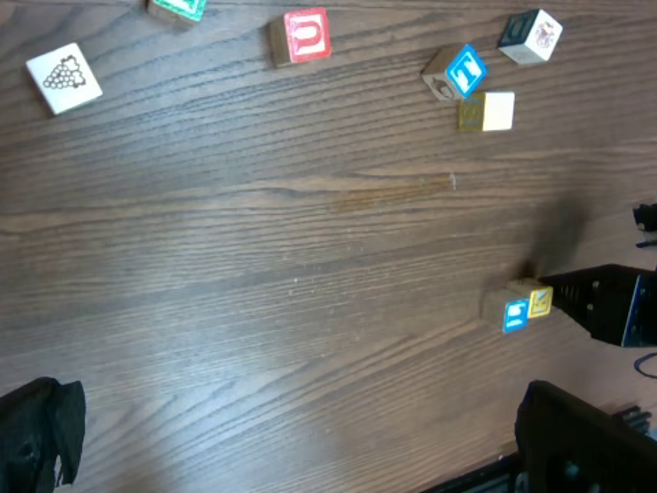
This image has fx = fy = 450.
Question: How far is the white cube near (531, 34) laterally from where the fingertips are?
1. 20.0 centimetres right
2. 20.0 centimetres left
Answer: 1

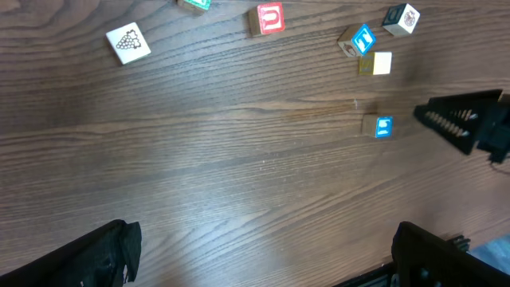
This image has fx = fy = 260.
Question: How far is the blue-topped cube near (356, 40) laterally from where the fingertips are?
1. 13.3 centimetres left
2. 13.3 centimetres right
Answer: 2

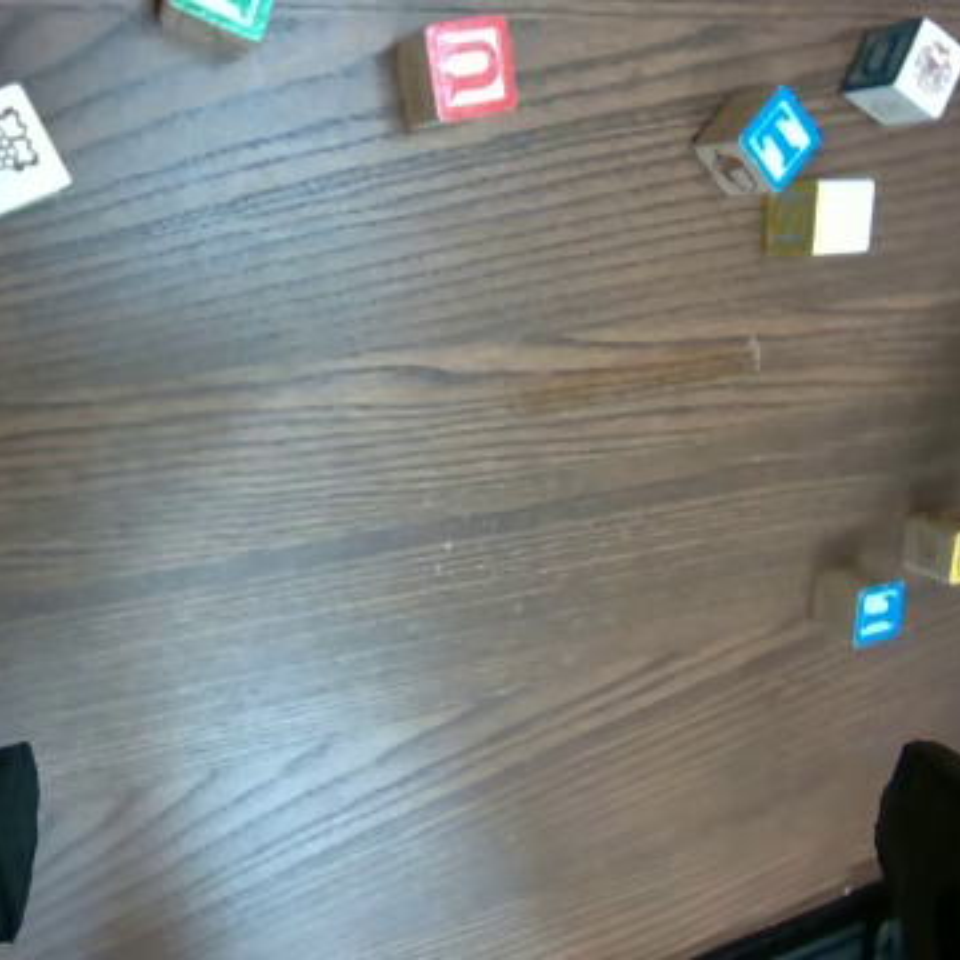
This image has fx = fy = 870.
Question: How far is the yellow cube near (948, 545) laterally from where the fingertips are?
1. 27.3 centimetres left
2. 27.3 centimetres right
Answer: 2

